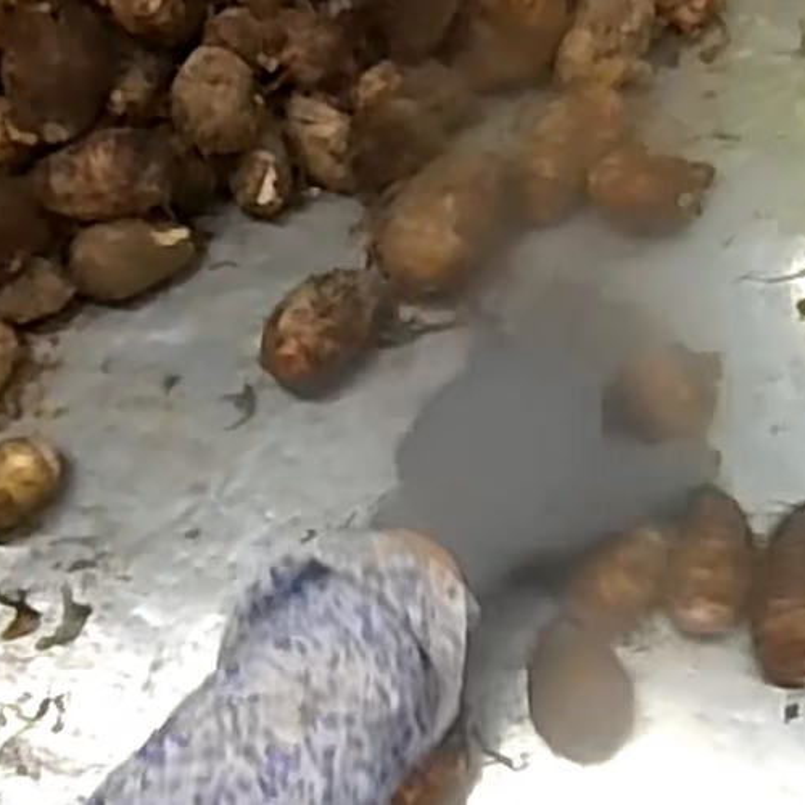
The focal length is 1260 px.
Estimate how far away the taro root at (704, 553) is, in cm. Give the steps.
Opposite edges: (719, 488), (700, 638)
Physical span ~ 6.4 cm
Span in pixels = sqrt((719 - 700)**2 + (638 - 488)**2) = 151 px
Depth = focal length * physical span / span in pixels = 1260 * 6.4 / 151 = 53.4 cm
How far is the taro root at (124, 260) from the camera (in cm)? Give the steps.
Opposite edges: (69, 274), (191, 234)
Physical span ~ 6.3 cm
Span in pixels = sqrt((191 - 69)**2 + (274 - 234)**2) = 128 px
Depth = focal length * physical span / span in pixels = 1260 * 6.3 / 128 = 62.0 cm
